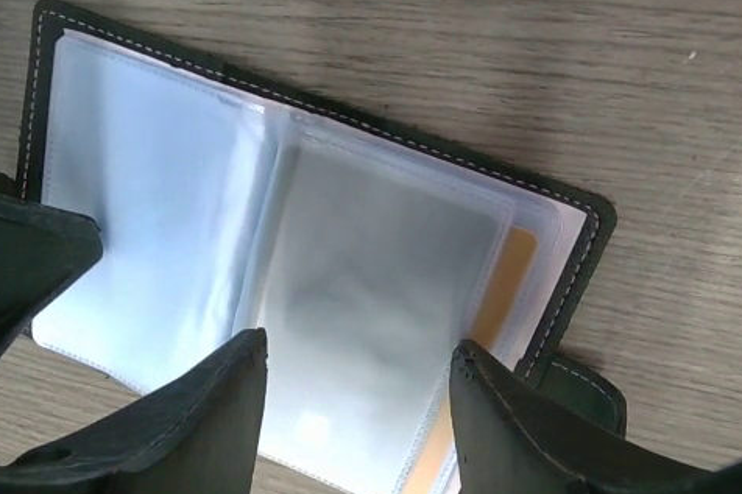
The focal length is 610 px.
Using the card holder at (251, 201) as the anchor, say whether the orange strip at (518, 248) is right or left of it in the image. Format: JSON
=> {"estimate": "right"}
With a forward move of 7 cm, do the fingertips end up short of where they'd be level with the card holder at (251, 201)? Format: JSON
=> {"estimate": false}
